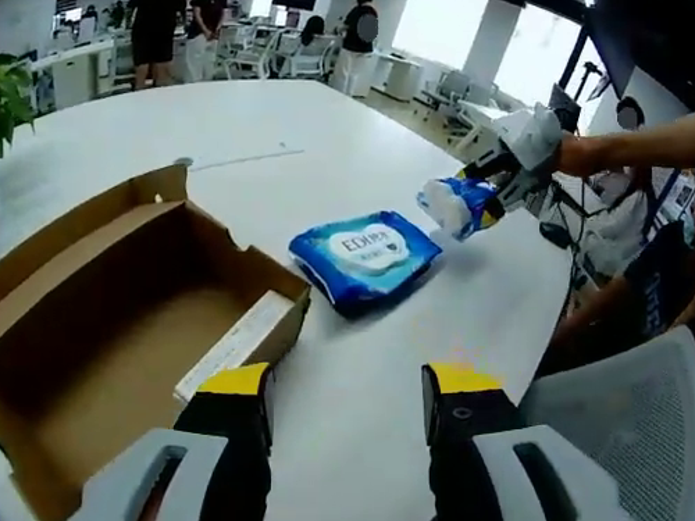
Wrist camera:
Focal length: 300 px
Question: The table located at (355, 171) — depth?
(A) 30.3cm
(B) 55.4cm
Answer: B

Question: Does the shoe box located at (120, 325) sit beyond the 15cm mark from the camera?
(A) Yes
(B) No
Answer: A

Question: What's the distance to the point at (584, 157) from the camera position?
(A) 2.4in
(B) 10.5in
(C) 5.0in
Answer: B

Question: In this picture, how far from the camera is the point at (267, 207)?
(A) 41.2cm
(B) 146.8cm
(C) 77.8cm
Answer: A

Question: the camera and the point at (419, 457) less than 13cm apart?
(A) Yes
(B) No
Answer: B

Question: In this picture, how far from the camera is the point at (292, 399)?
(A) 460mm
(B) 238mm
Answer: B

